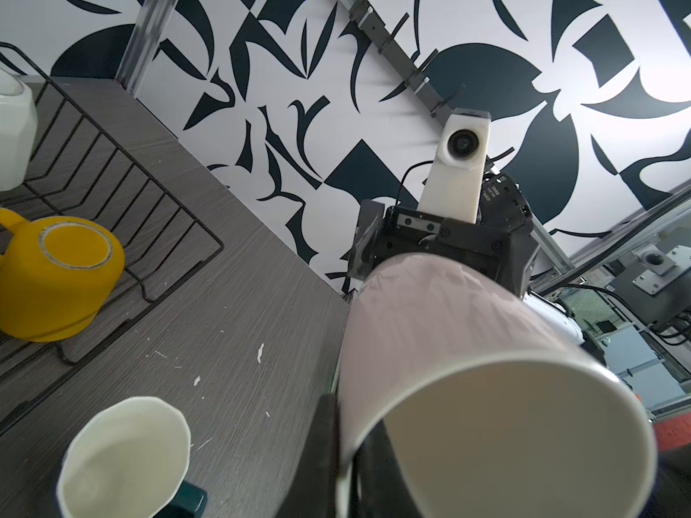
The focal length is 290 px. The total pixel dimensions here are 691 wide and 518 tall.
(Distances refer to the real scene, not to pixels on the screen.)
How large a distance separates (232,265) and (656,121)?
2.790 ft

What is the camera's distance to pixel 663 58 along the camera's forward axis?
497mm

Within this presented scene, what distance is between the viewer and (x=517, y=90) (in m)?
0.555

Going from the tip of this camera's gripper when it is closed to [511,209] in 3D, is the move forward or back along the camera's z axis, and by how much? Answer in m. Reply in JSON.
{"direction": "forward", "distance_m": 0.188}

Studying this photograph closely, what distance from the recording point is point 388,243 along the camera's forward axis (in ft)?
0.881

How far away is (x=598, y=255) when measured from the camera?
64.2cm

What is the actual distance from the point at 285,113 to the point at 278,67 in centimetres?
8.4

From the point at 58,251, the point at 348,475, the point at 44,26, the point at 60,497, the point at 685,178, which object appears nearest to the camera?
the point at 348,475

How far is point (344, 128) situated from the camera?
0.641 meters

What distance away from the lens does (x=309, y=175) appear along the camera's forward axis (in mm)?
702

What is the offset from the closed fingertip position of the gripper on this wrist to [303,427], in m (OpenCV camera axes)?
(-0.066, 0.204, 0.378)

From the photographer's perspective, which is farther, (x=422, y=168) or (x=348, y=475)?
(x=422, y=168)

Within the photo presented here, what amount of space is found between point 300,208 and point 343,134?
207mm

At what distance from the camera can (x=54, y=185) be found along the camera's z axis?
402 millimetres

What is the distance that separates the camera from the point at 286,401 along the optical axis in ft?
1.563

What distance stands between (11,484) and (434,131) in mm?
736

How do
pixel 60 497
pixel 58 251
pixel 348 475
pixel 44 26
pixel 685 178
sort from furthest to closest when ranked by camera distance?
pixel 685 178
pixel 44 26
pixel 58 251
pixel 60 497
pixel 348 475

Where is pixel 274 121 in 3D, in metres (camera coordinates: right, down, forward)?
(-0.166, -0.300, 0.660)

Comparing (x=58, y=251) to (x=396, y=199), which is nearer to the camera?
(x=58, y=251)

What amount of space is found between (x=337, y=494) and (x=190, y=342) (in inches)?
16.76

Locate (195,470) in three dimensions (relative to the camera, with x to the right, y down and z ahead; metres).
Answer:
(-0.174, 0.228, 0.343)

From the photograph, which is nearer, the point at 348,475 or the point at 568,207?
the point at 348,475

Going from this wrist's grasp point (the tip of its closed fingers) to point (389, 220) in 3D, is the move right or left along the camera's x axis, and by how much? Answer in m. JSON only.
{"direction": "right", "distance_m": 0.041}

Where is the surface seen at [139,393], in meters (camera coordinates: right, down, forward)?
(-0.241, 0.146, 0.342)

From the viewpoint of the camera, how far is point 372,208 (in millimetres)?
234

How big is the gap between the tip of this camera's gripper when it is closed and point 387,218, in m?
0.188

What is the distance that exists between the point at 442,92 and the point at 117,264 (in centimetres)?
60.6
